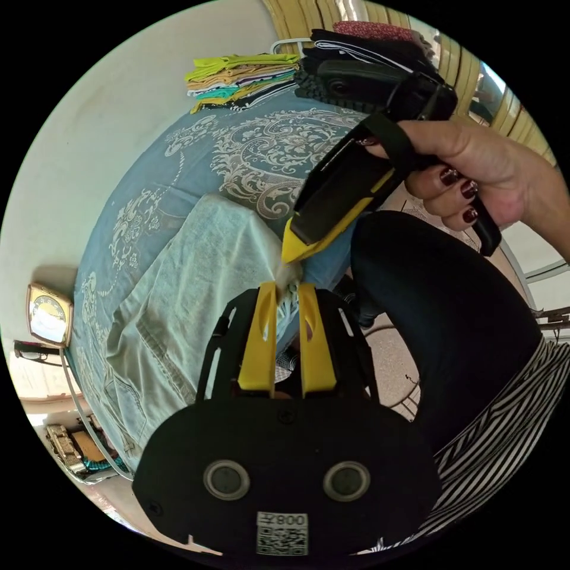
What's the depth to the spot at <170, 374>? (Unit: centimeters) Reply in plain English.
As far as I can tell, the spot at <170, 374> is 32.5 cm from the camera.
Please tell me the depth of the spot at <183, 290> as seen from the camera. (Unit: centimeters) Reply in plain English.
The spot at <183, 290> is at a depth of 35.4 cm.
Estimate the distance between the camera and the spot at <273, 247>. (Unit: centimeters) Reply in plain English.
Seen from the camera, the spot at <273, 247> lies at a depth of 30.9 cm.
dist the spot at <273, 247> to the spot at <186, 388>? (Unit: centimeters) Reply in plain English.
The distance from the spot at <273, 247> to the spot at <186, 388> is 37.2 cm.
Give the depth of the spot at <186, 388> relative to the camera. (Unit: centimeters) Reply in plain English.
The camera is separated from the spot at <186, 388> by 30.7 cm.
